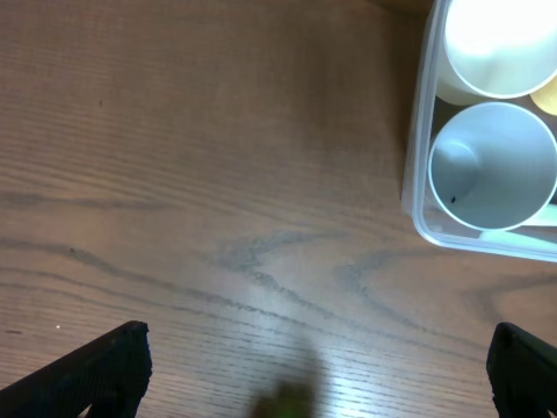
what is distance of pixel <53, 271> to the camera around 34.1 centimeters
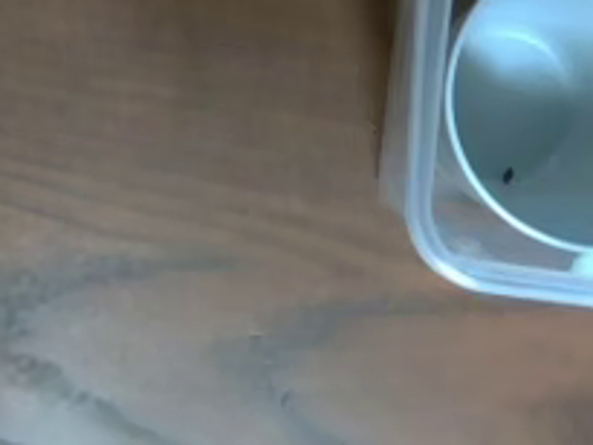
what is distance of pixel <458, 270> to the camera around 22.6 centimeters
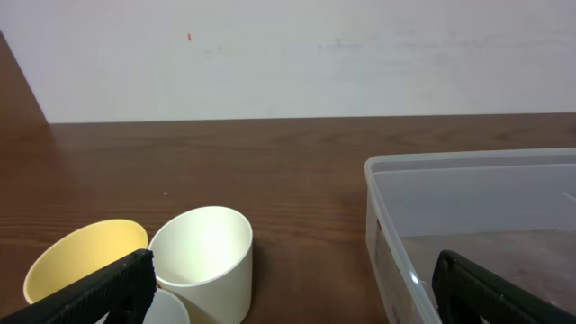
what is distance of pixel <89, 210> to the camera around 37.6 centimeters
